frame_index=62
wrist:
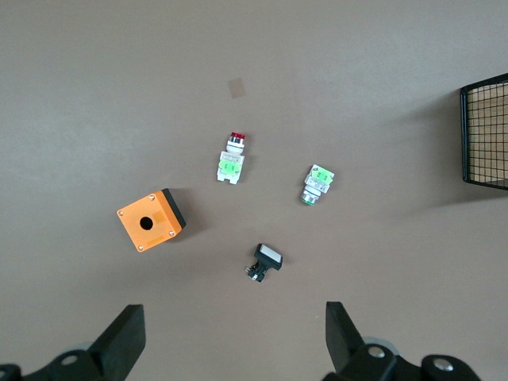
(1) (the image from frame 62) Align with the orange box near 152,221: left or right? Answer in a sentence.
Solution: In the photo, the orange box near 152,221 is found to the left of the gripper.
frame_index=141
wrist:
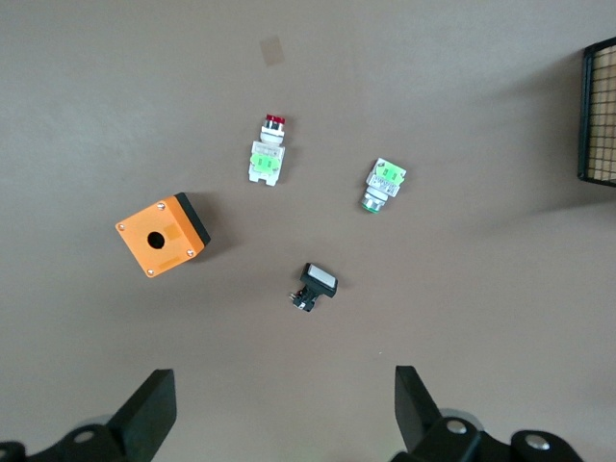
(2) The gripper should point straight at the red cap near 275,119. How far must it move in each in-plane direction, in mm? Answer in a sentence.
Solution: The sideways and vertical offset from the gripper's axis to the red cap near 275,119 is 32 mm to the left and 174 mm up.
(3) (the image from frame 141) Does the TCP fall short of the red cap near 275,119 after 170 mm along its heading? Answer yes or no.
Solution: Yes.
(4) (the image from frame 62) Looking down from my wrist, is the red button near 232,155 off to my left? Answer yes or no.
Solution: Yes.
